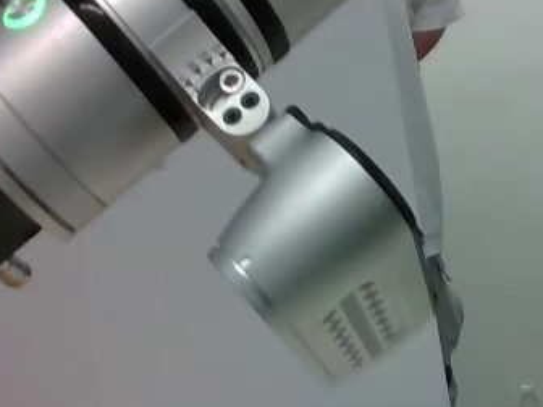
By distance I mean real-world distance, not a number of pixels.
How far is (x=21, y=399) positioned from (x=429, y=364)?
322 millimetres

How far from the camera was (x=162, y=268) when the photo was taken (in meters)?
0.763

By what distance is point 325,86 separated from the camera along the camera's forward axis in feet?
2.391

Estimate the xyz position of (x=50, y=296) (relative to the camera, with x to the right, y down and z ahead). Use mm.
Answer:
(-171, 73, 778)

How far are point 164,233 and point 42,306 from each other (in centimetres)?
11.3

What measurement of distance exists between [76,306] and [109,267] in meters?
0.041

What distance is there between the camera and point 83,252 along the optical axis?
2.524 feet

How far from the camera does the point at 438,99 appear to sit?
8.386ft

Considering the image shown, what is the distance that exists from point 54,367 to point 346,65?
0.328 meters

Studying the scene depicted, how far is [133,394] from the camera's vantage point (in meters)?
0.779

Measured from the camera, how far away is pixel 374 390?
75.3 centimetres

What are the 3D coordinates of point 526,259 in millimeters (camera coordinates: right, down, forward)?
(678, 148, 2585)

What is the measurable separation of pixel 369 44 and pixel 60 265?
29.0 centimetres

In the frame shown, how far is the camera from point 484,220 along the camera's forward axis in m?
2.585

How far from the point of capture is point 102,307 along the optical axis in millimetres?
773

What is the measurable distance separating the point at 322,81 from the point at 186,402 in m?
0.272

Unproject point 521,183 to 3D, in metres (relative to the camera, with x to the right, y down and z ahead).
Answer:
(0.653, -0.054, 2.549)

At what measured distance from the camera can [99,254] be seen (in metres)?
0.768
